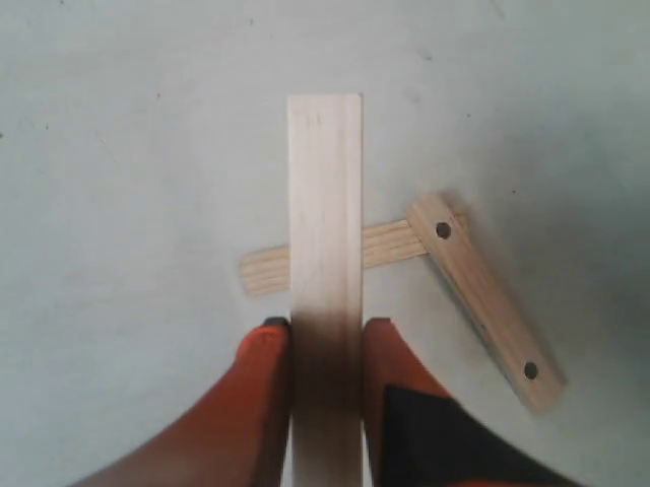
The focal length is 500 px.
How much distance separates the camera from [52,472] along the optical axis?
7.33 inches

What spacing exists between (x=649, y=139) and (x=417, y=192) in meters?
0.14

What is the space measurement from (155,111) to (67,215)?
5.9 centimetres

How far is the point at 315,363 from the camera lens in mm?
93

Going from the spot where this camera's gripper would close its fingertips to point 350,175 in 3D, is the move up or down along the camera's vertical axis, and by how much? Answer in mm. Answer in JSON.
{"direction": "up", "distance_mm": 42}

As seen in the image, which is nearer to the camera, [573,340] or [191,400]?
[191,400]

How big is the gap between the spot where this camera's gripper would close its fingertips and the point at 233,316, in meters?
0.10

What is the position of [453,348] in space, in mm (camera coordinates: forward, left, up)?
(228, -59, -58)

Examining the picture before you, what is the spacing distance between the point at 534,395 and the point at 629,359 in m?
0.06

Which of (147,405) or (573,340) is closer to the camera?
(147,405)

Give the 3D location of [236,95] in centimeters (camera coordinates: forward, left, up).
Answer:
(23.5, 4.1, 5.9)

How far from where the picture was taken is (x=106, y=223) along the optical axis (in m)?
0.21

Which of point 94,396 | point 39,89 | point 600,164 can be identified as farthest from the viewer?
point 600,164

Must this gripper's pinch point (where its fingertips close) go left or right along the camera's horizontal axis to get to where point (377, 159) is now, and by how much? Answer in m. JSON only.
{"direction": "right", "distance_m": 0.025}

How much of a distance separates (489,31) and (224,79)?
14.6 cm

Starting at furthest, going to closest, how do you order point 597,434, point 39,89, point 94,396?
point 597,434
point 39,89
point 94,396

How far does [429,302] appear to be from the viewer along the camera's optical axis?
23.0cm

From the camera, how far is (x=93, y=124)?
0.22 metres

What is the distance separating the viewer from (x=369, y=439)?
0.229 feet

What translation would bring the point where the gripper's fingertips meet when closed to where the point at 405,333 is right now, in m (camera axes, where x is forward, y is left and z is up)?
(0.105, -0.035, -0.019)

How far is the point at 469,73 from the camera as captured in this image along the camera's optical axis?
26.6 centimetres

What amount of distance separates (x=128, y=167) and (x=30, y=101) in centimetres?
4.9

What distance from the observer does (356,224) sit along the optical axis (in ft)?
0.35

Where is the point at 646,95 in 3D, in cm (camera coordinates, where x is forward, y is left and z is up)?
(28.8, -18.4, 7.2)

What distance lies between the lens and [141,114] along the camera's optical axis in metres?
0.22

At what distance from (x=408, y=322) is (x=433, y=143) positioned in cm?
9.0
